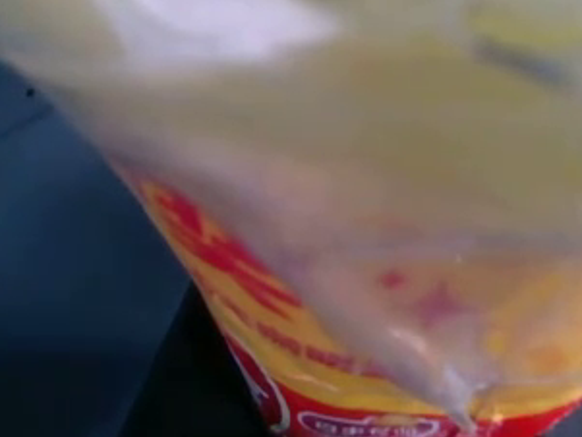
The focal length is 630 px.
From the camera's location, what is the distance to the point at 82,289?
1.012 feet

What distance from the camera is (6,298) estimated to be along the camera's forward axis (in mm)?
297

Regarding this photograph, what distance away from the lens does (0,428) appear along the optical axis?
0.267 metres

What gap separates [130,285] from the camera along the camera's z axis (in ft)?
1.031

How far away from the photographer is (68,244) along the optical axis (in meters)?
0.319

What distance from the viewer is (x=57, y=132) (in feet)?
1.144

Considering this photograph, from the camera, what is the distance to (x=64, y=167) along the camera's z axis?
0.341 m
